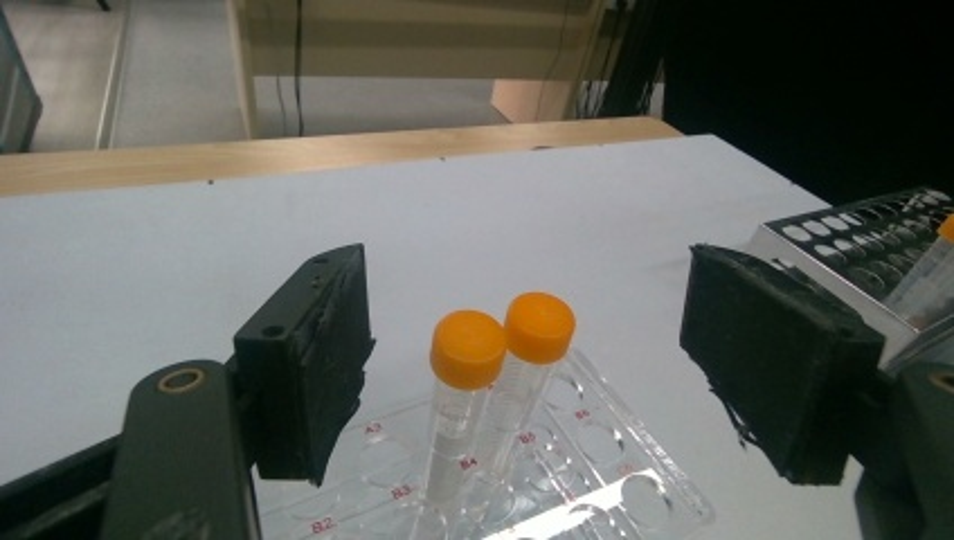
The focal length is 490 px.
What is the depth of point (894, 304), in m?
0.272
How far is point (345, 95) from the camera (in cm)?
220.9
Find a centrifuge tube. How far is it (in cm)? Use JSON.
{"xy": [919, 300], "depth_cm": 26.6}
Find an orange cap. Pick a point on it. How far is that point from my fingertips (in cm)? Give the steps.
Where the fingertips would meet: at (519, 278), depth ~ 11.2 cm
Orange cap: at (469, 345), depth ~ 13.2 cm
Ahead = object depth - fingertip depth = 13.2 - 11.2 = 2.0 cm
Right of the fingertips ~ -1.2 cm
Down from the fingertips ~ 1.8 cm
Distance = sqrt(ahead**2 + right**2 + down**2) = sqrt(2.0**2 + (-1.2)**2 + 1.8**2) = 2.9 cm
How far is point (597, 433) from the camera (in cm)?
26.3
